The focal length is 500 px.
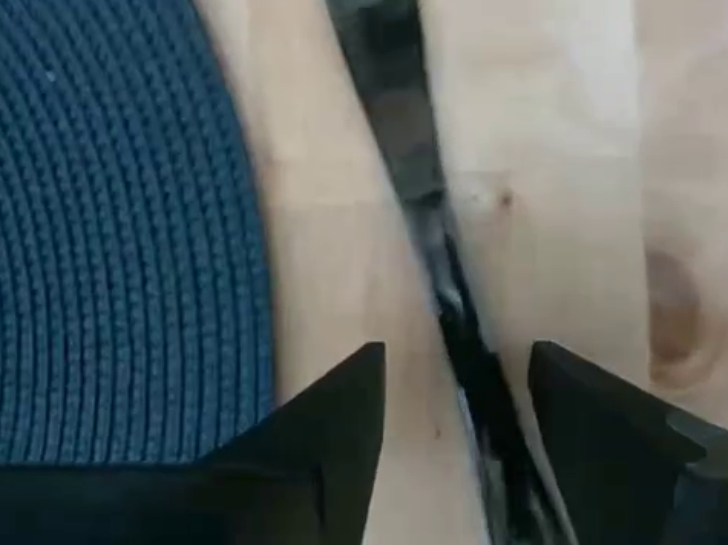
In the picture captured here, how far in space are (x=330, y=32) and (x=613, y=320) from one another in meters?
0.091

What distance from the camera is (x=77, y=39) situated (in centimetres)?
13.1

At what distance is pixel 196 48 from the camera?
0.121m

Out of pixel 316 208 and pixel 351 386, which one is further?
pixel 316 208

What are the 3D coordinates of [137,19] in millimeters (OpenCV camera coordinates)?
(-55, -62, 126)

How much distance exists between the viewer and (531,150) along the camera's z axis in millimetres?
104

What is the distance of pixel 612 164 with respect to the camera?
0.325 feet

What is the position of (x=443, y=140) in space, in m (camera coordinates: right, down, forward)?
(0.018, -0.029, 0.109)

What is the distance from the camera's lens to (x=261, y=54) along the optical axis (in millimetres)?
121

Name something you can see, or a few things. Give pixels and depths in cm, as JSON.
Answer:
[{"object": "dark blue mat", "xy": [72, 225], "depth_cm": 13.5}, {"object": "knife", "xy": [425, 210], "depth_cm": 11.1}]

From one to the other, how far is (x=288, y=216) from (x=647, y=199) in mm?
79

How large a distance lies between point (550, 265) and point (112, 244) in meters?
0.107

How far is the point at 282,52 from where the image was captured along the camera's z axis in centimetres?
11.9

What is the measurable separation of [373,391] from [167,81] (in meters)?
0.092

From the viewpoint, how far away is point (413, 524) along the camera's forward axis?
0.371ft

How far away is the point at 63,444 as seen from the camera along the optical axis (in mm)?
137

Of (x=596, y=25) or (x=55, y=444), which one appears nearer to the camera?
(x=596, y=25)
